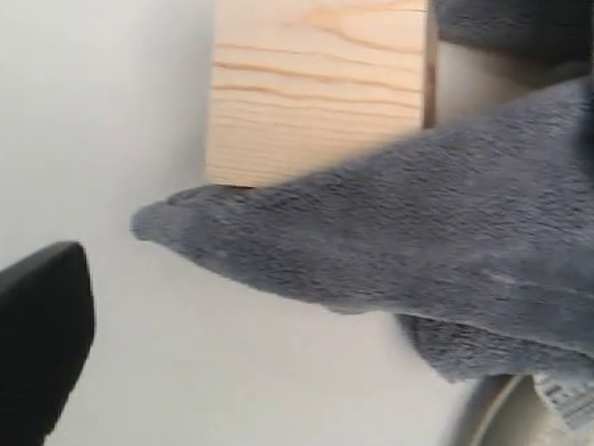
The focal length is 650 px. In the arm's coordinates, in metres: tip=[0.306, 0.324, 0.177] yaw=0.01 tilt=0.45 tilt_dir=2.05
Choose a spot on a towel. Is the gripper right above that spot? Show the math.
Towel: pixel (481, 228)
Spot straight below the gripper: (407, 253)
Error right in the image ≈ 0.026 m
Error up in the image ≈ 0.009 m
Image right, in the arm's axes = (cos(yaw), sin(yaw)) = (cos(0.01), sin(0.01)) = (1.000, 0.010)
Image up, in the arm's axes = (-sin(yaw), cos(yaw)) = (-0.010, 1.000)
Move = error right · image right + error up · image up = 0.026 · (1.000, 0.010) + 0.009 · (-0.010, 1.000) = (0.026, 0.009) m
New position = tip + move = (0.306, 0.324) + (0.026, 0.009) = (0.332, 0.333) m
Length of the move = √(0.026² + 0.009²) = 0.028 m
Lined up (within 0.02 m)? 0.028 ≥ 0.02, so no
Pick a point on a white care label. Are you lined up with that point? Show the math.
White care label: pixel (582, 404)
Spot straight below the gripper: (407, 253)
Error right in the image ≈ 0.068 m
Error up in the image ≈ -0.069 m
Image right, in the arm's axes = (cos(yaw), sin(yaw)) = (cos(0.01), sin(0.01)) = (1.000, 0.010)
Image up, in the arm's axes = (-sin(yaw), cos(yaw)) = (-0.010, 1.000)
Move = error right · image right + error up · image up = 0.068 · (1.000, 0.010) + (-0.069) · (-0.010, 1.000) = (0.069, -0.068) m
New position = tip + move = (0.306, 0.324) + (0.069, -0.068) = (0.375, 0.256) m
Length of the move = √(0.069² + (-0.068)²) = 0.097 m
Lined up (within 0.02 m)? 0.097 ≥ 0.02, so no
